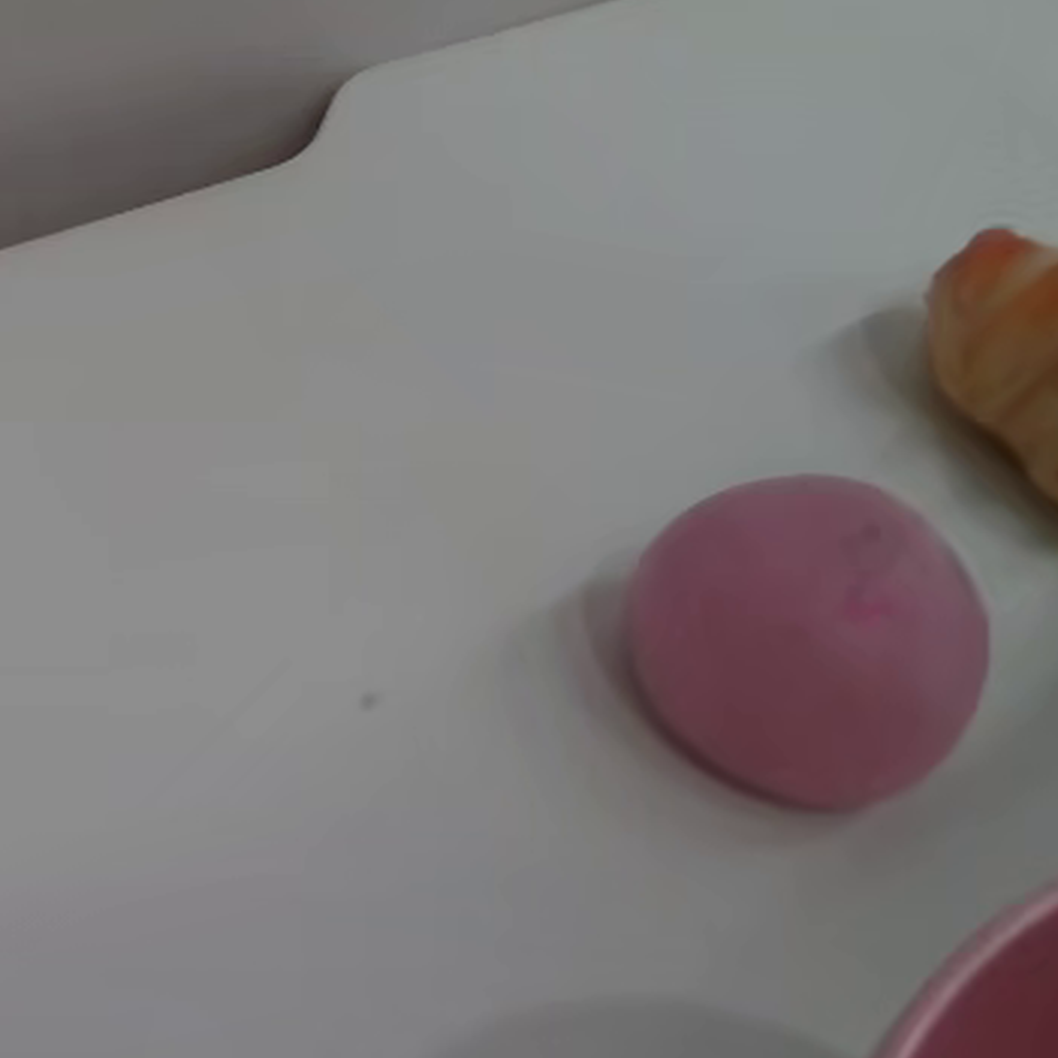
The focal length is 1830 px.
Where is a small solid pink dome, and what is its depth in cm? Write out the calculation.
Position in the image: (812, 640)
Edge pixels: (681, 516), (933, 767)
Span in pixels = sqrt((933 - 681)^2 + (767 - 516)^2) = 356 px
True span: about 6.4 cm
Depth = focal length * true span / span in pixels = 1830 * 6.4 / 356 = 32.9 cm
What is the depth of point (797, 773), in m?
0.333
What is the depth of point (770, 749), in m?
0.331
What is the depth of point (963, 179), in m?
0.543
